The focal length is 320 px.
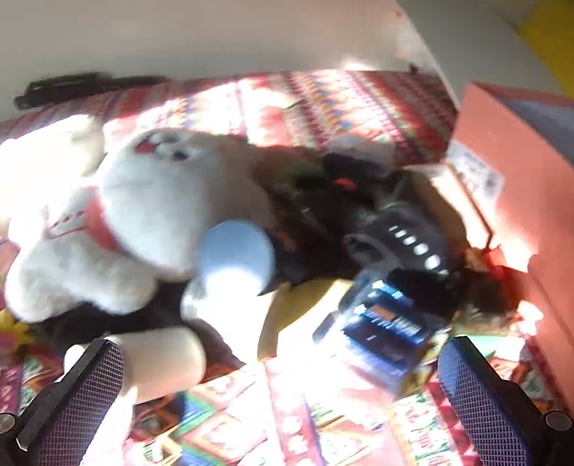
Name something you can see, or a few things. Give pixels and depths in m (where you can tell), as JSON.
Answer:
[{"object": "white plush toy", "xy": [119, 230], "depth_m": 0.209}, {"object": "patterned tablecloth", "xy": [262, 454]}, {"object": "blue packet", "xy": [380, 332], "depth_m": 0.200}]

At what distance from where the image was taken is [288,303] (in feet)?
0.72

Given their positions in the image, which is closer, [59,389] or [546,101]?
[59,389]

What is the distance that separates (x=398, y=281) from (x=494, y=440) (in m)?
0.15

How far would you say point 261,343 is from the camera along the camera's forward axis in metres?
0.20

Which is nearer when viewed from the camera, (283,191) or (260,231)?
(260,231)

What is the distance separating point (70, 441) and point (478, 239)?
0.30 metres

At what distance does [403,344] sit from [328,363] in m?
0.05

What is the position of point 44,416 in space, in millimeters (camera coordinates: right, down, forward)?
(-56, 44, 60)

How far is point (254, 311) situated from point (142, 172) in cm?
11.7

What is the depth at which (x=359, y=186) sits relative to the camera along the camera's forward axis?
11.56 inches

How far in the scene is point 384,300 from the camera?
0.21 metres

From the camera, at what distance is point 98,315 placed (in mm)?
203

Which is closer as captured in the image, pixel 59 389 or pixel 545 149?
pixel 59 389

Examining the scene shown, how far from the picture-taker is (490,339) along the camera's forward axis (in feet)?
0.72

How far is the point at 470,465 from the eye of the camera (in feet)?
0.52

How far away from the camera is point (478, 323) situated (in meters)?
0.22

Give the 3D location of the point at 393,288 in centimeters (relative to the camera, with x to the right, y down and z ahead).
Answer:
(6.7, 3.5, 21.3)
